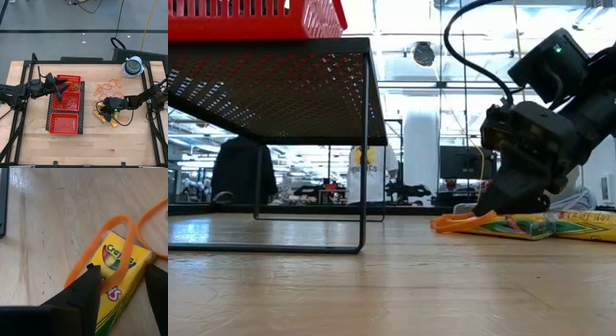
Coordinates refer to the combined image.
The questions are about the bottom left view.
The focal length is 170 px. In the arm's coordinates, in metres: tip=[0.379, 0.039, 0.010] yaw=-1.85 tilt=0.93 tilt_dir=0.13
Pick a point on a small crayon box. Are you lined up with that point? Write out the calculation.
Small crayon box: at (116, 264)
Going straight down, the gripper lands at: (122, 270)
Gap right in the picture ≈ -0.004 m
Gap up in the picture ≈ 0.005 m
Picture right, in the arm's axes = (cos(yaw), sin(yaw)) = (cos(-1.85), sin(-1.85)) = (-0.276, -0.961)
Picture up, in the arm's axes = (-sin(yaw), cos(yaw)) = (0.961, -0.276)
Move = gap right × picture right + gap up × picture up = -0.004 × (-0.276, -0.961) + 0.005 × (0.961, -0.276) = (0.006, 0.002) m
Goal = tip + move = (0.379, 0.039) + (0.006, 0.002) = (0.385, 0.041) m
Length of the move = √(0.006² + 0.002²) = 0.006 m
Lined up (within 0.02 m)? 0.006 < 0.02, so yes
